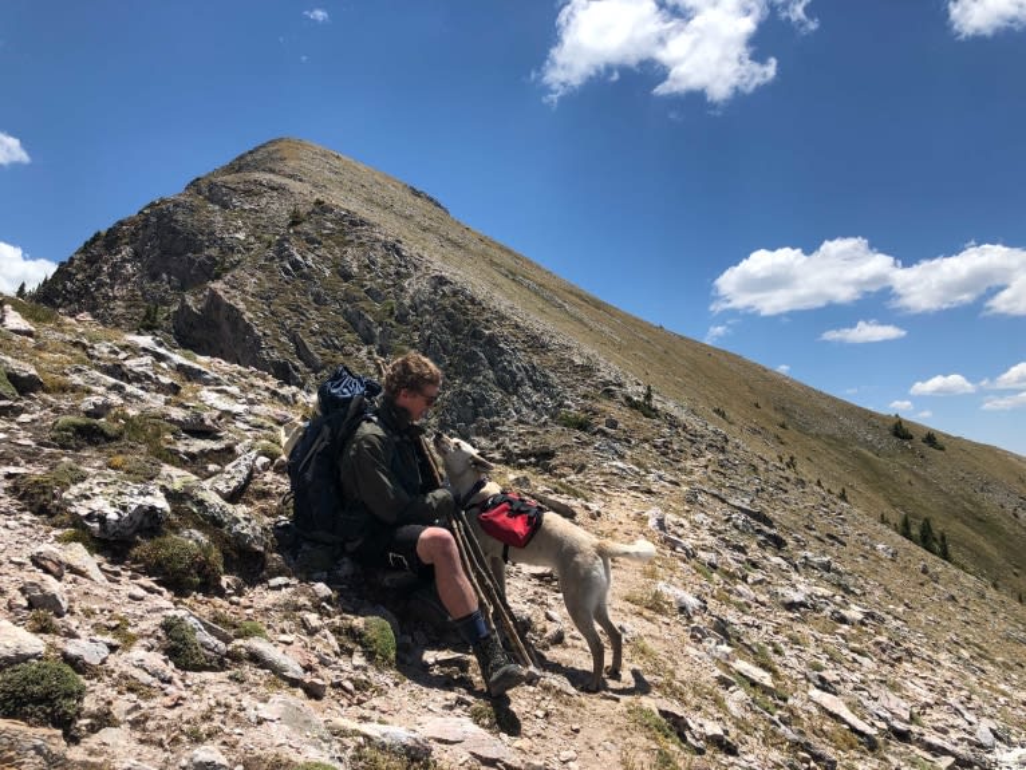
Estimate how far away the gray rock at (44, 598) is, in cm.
412.5
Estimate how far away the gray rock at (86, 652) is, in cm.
386.1
